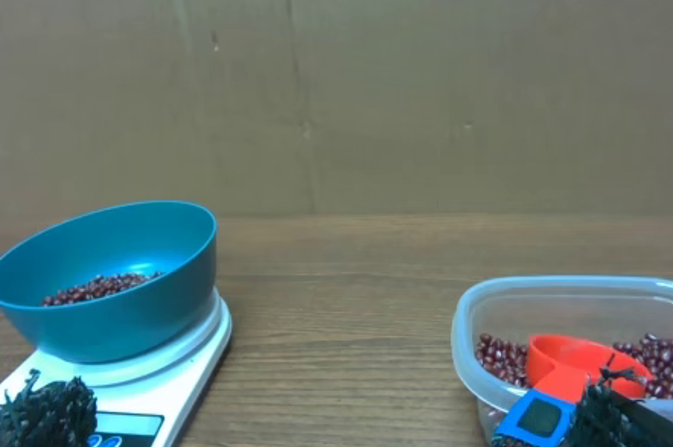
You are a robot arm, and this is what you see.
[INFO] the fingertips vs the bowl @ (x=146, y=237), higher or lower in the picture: Lower
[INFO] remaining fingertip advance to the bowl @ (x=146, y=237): 34 cm
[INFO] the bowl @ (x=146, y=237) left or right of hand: Left
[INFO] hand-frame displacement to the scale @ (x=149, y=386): Left 13 cm, down 18 cm, forward 20 cm
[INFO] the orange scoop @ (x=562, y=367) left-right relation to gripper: Right
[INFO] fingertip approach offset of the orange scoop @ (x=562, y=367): 14 cm
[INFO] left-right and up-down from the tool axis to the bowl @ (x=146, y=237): Left 18 cm, down 13 cm
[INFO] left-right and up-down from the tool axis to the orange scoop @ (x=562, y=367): Right 12 cm, down 10 cm
